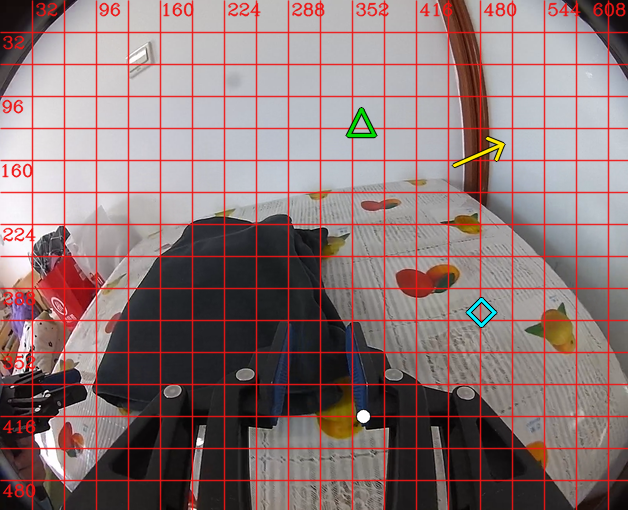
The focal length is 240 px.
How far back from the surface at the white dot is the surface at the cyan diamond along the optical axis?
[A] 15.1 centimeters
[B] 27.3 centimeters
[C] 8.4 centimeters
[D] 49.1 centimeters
[A]
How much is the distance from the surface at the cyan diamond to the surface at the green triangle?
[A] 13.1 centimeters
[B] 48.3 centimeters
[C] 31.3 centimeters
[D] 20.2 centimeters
[B]
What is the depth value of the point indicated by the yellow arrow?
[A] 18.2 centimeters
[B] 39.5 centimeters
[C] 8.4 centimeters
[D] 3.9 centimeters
[B]
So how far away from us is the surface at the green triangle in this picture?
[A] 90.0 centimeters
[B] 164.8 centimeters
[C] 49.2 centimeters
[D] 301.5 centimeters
[C]
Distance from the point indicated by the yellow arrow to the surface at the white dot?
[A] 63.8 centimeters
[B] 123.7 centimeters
[A]
